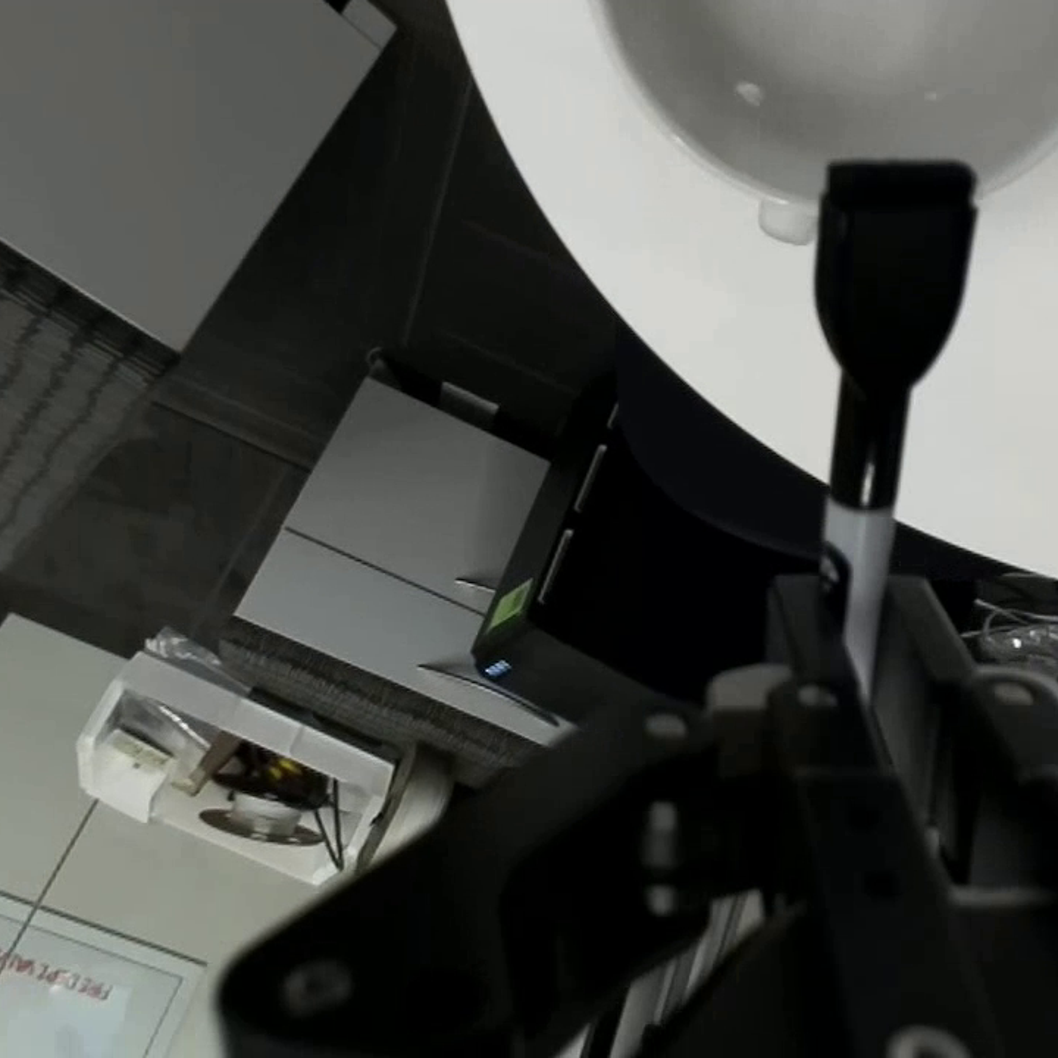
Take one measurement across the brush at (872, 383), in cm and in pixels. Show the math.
True size ≈ 6.3 cm
Edge pixels: (842, 598), (905, 162)
Size in pixels = √((905 − 842)² + (598 − 162)²) = 441 px
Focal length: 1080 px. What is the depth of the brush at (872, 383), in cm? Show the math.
Distance from the camera = focal length × true size ÷ size in pixels = 1080 × 6.3 ÷ 441 = 15.4 cm
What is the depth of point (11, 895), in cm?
363.3
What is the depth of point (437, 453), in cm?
181.7
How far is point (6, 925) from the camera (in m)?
3.60
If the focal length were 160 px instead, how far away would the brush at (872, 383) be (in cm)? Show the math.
Distance from the camera = focal length × true size ÷ size in pixels = 160 × 6.3 ÷ 441 = 2.3 cm
